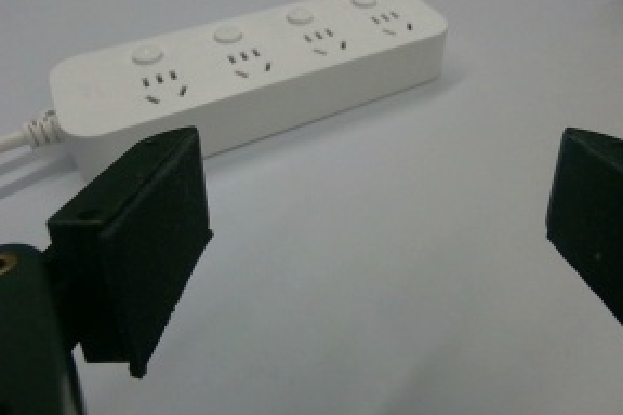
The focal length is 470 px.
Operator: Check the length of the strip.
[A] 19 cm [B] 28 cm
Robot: A
